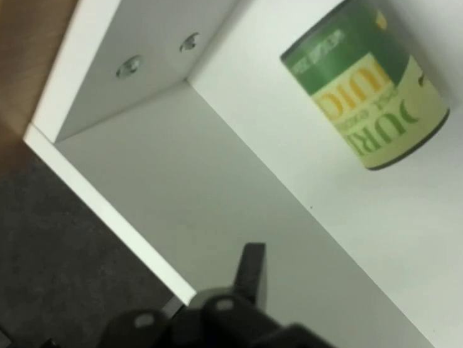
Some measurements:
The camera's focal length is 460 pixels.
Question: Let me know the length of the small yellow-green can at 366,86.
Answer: Best guess, 6.1cm.

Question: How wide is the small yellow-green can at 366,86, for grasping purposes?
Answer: Something like 4.0cm.

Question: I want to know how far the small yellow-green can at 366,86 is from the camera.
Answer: Its depth is about 17.3cm.

